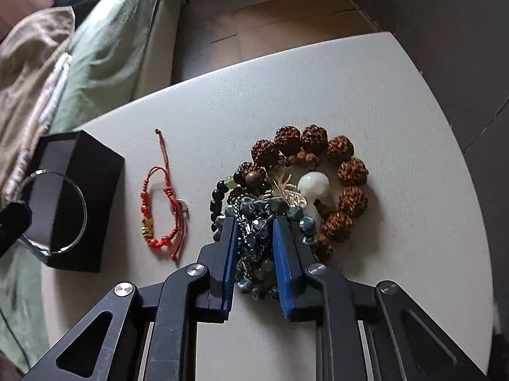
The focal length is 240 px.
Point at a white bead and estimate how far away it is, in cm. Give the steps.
Location: (313, 185)
Edge pixels: (307, 172), (320, 197)
Apparent size = sqrt((320 - 307)^2 + (197 - 172)^2) = 28 px
Physical size: about 1.6 cm
Distance from the camera = focal length * physical size / apparent size = 240 * 1.6 / 28 = 13.7 cm
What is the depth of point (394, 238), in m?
0.124
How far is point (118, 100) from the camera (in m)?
0.455
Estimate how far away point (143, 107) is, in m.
0.229
